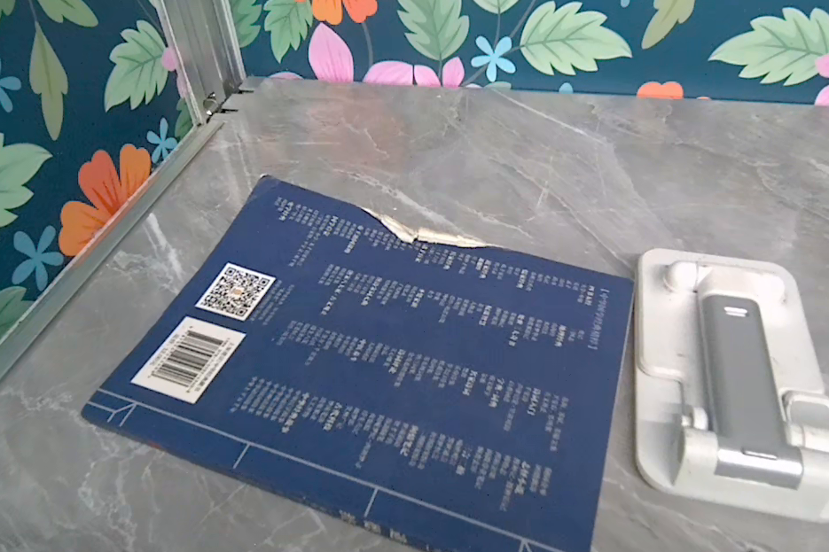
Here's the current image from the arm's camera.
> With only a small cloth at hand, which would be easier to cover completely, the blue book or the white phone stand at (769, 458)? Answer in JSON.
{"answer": "the white phone stand"}
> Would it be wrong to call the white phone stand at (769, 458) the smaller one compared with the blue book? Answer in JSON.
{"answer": "no"}
